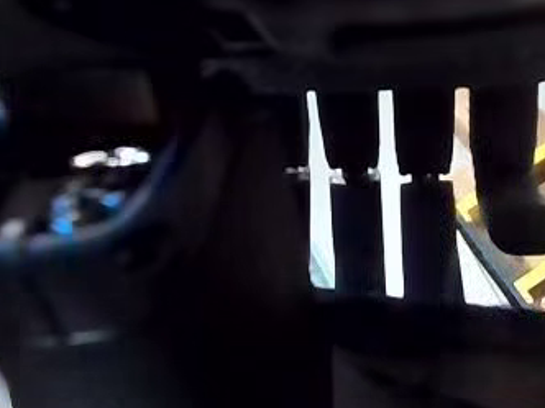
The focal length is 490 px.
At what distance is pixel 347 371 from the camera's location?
7.1 centimetres

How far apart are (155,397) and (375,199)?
0.093 m

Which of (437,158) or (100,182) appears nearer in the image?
(100,182)

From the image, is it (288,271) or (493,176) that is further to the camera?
(493,176)

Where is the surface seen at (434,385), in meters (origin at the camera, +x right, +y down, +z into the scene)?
(0.021, 0.023, 0.063)

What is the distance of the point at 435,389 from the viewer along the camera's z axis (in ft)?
0.206

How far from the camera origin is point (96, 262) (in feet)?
0.159

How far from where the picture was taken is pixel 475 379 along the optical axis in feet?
0.199

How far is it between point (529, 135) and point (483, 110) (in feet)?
0.047

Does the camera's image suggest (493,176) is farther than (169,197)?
Yes

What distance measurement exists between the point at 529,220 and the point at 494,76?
2.93 inches

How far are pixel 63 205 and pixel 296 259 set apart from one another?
0.028 meters

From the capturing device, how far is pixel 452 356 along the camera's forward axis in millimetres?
63

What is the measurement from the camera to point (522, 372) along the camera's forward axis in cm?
5.8

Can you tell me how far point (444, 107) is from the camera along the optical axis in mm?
115

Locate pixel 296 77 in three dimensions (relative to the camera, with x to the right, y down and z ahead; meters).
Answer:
(0.003, -0.015, 0.060)

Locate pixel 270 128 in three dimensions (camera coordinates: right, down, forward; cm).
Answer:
(0.0, -0.9, 6.1)

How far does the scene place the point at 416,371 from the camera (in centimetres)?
6.5

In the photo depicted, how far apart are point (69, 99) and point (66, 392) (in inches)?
1.21

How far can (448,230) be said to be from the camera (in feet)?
0.406

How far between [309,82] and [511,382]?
4.4cm
